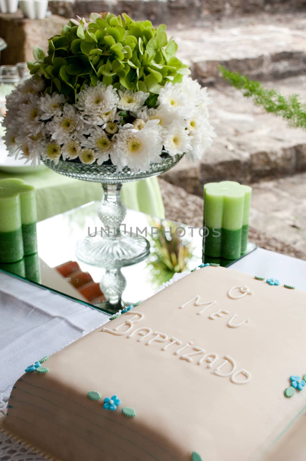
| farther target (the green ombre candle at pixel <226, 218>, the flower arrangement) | green ombre candle |
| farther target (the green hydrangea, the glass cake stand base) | glass cake stand base |
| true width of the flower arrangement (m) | 0.236 |
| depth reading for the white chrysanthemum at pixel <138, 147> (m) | 0.918 |
